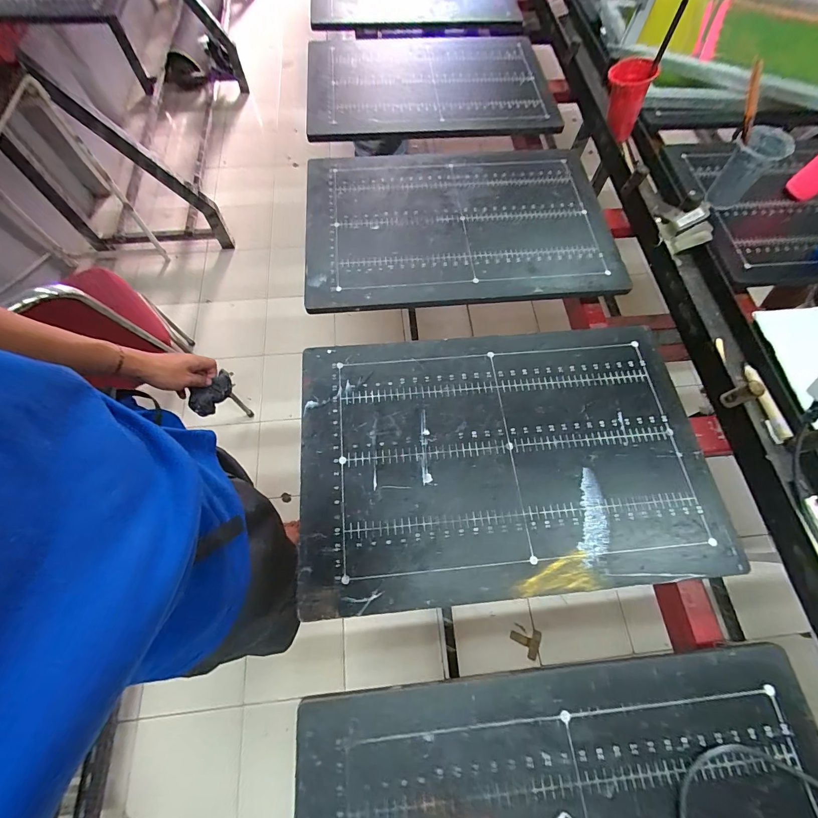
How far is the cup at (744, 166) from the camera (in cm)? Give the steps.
Edges: (705, 201), (785, 131)
True size: about 20.5 cm
Apparent size = sqrt((785 - 705)^2 + (201 - 131)^2) = 106 px
Focal length: about 370 px
Depth = focal length * true size / apparent size = 370 * 20.5 / 106 = 71.6 cm
